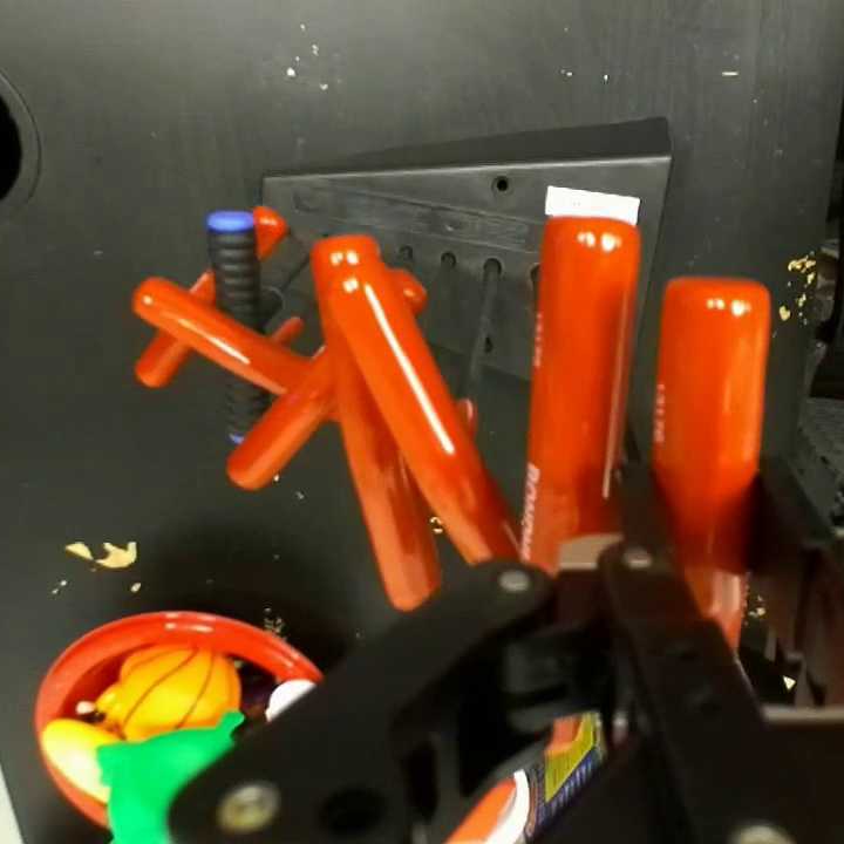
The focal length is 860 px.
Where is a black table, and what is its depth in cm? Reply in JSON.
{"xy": [77, 104], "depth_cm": 40.9}
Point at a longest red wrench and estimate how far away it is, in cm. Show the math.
Location: (712, 386)
Edge pixels: (652, 456), (758, 464)
Size in pixels = sqrt((758 - 652)^2 + (464 - 456)^2) = 106 px
Physical size: about 2.0 cm
Depth = focal length * physical size / size in pixels = 860 * 2.0 / 106 = 16.2 cm
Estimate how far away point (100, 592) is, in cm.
51.8
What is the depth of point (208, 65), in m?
0.404
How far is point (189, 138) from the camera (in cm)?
41.7
